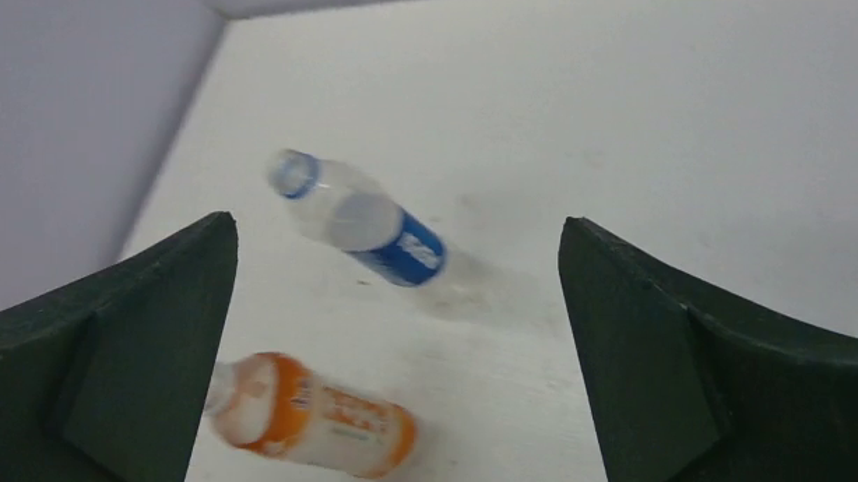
(1) Would you say the orange bottle is left or right of the gripper?
Solution: Left
(2) How far is it, along the gripper's heading, from the fingertips to the orange bottle (inches)?
Solution: 1.2 inches
